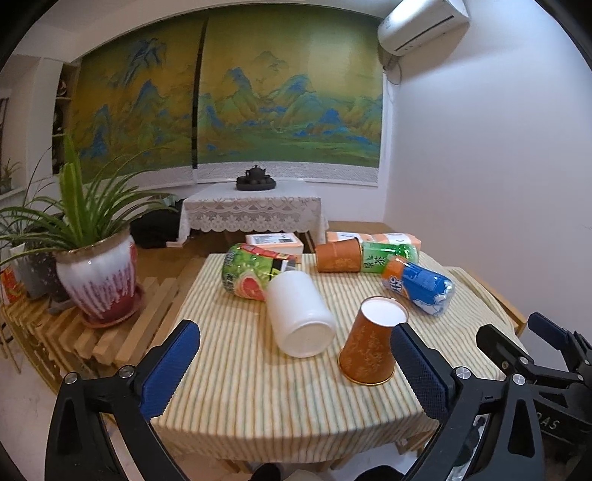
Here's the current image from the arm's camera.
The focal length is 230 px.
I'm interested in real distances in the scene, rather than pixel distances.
Q: Measure the straight-line distance from point <104, 209> to point <365, 354>. Tell me briefly.
A: 42.9 cm
Q: Please tell me the depth of the grapefruit label as seen from the camera. Tell me briefly.
A: Roughly 32.9 cm.
Q: Roughly how far is point <216, 337> from point <405, 408> in the actual scene? Tell me briefly.
A: 25.4 cm
Q: Pick the nearer of point <239, 301> and the yellow striped cloth seen at <257, 392>. Answer in a sentence.
A: The yellow striped cloth seen at <257, 392> is closer to the camera.
Q: Give the pixel coordinates of a blue-labelled plastic bottle.
A: <421, 285>
